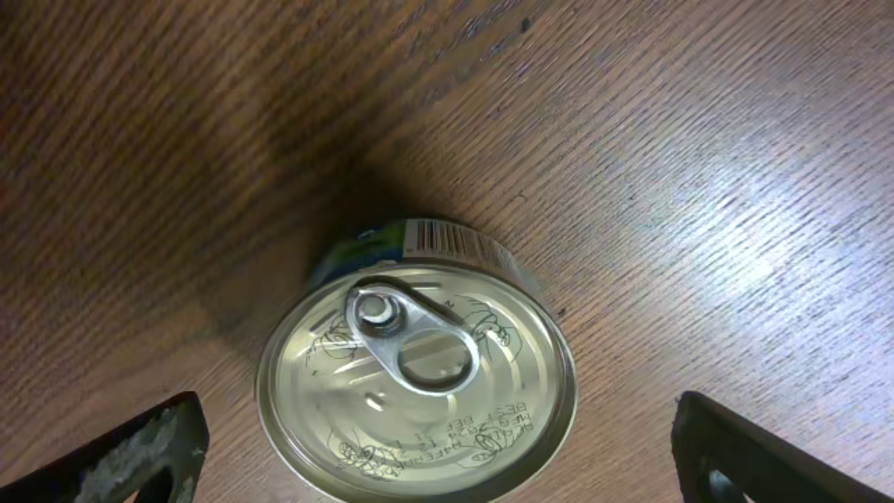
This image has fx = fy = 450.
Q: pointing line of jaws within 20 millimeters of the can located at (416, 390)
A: Yes.
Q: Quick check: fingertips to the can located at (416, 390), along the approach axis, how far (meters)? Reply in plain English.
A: Looking down the gripper's axis, the fingertips are behind the can located at (416, 390) by 0.012 meters.
